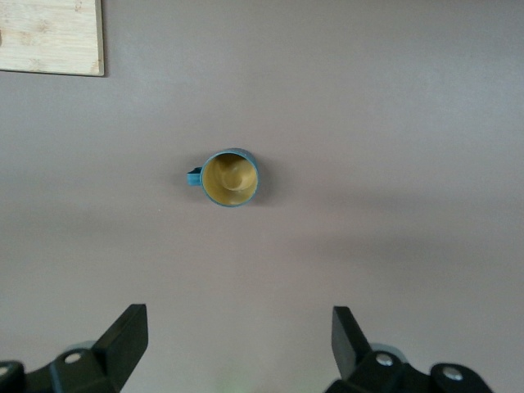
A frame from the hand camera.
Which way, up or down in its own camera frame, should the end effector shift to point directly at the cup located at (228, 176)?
up
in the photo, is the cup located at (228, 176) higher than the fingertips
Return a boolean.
true
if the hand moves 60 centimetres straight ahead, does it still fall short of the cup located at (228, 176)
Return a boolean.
false
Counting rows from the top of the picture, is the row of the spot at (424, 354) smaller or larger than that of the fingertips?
larger
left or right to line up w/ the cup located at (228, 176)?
left
